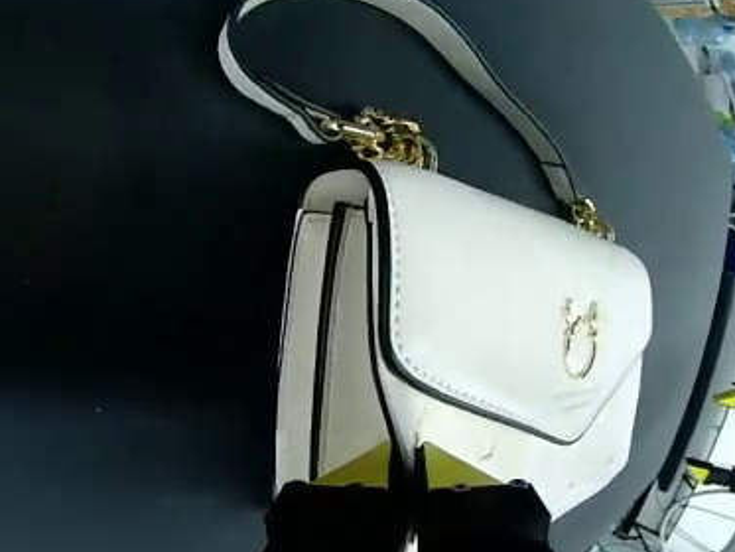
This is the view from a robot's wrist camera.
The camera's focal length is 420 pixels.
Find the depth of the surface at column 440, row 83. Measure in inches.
6.3 in.

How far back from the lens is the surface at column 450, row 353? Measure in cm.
10.2 cm.

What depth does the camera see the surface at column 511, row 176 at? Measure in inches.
7.7 in.

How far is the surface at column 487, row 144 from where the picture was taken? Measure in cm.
18.2 cm.

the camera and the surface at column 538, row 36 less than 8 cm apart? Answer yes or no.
No.

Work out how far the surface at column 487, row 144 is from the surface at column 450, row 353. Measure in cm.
11.9 cm.

